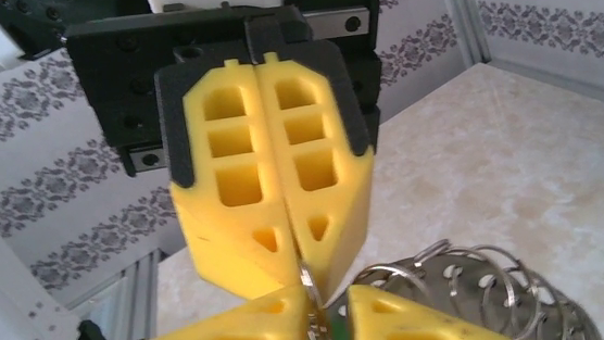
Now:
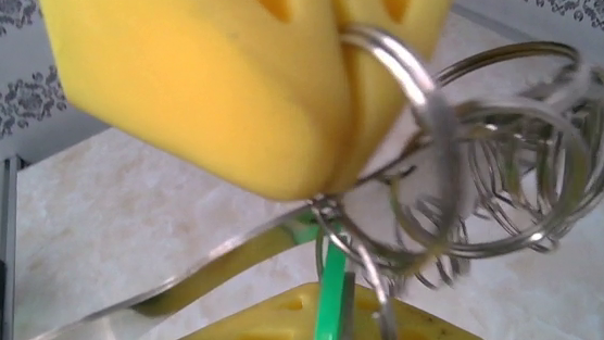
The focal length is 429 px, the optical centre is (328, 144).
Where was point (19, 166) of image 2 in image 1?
[160, 258]
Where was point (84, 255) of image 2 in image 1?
hidden
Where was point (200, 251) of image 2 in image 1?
hidden
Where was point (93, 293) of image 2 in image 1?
out of view
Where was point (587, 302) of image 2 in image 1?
out of view
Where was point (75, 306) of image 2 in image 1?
out of view
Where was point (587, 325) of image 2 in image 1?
out of view
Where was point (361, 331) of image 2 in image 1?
on the gripper
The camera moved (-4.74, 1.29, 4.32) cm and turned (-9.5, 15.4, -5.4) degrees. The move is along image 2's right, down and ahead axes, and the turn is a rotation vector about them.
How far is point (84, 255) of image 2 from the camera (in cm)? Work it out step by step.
Match in image 1: hidden, so can't triangulate
Depth by eye ≈ 48.6 cm
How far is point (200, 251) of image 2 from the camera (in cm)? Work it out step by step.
Match in image 1: hidden, so can't triangulate
Depth by eye ≈ 45.8 cm
